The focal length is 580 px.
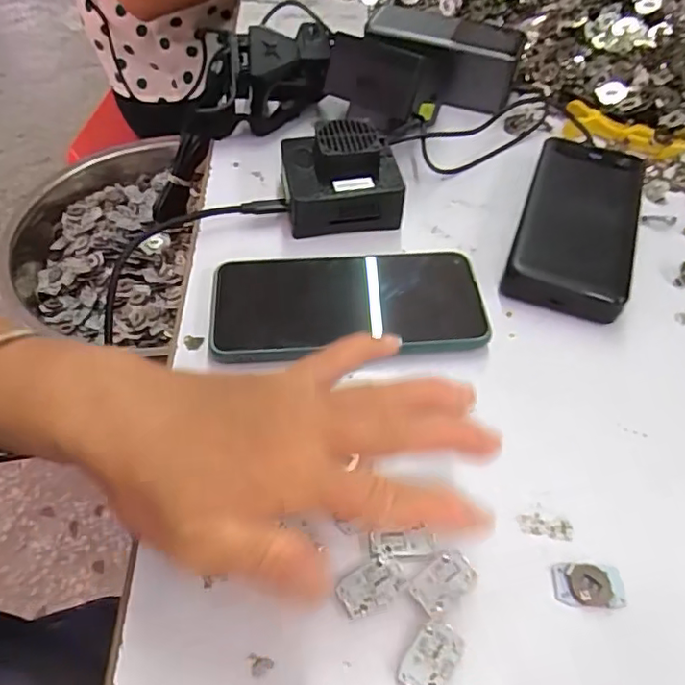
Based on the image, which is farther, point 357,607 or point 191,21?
point 191,21

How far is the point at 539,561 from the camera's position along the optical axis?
26.5 centimetres

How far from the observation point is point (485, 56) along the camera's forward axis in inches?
18.71

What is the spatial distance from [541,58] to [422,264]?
11.61 inches

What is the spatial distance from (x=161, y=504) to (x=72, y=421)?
54 millimetres

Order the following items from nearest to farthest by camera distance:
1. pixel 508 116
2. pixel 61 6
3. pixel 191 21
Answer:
pixel 508 116 < pixel 191 21 < pixel 61 6

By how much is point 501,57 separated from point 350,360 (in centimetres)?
33.8

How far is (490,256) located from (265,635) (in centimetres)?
27.4

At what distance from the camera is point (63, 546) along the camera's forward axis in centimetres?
100.9

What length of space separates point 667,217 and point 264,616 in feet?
1.25

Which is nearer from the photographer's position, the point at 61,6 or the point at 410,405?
the point at 410,405

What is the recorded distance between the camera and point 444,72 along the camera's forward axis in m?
0.48

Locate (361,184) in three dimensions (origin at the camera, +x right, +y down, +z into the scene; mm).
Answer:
(13, -105, 388)

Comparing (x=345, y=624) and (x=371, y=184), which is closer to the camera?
(x=345, y=624)

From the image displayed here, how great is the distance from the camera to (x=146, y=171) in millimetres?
826

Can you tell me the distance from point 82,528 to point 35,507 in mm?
111

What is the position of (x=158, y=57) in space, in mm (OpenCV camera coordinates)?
(-253, -390, 795)

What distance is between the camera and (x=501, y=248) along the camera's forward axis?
402 millimetres

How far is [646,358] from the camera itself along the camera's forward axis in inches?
13.47

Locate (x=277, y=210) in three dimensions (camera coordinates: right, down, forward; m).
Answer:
(-0.046, -0.092, 0.404)

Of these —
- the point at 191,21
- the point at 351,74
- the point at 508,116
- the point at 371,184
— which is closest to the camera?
the point at 371,184

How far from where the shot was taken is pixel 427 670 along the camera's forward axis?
0.758ft

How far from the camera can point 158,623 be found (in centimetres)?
24.2
